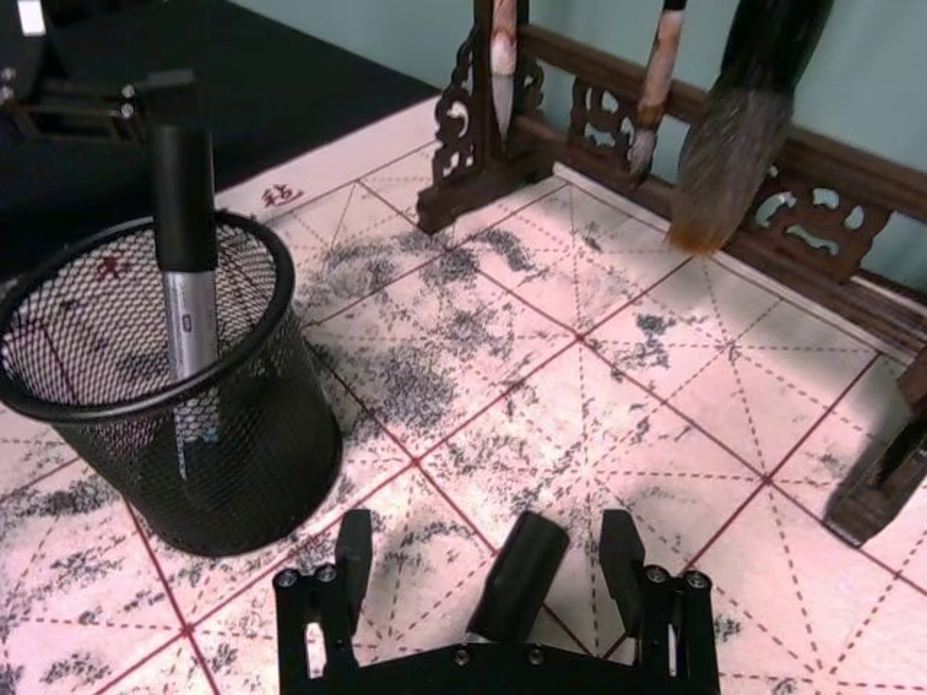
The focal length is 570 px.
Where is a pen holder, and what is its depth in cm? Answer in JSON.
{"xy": [84, 300], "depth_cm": 20.1}
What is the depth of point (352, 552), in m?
0.144
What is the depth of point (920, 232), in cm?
28.7
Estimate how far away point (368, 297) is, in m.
0.308
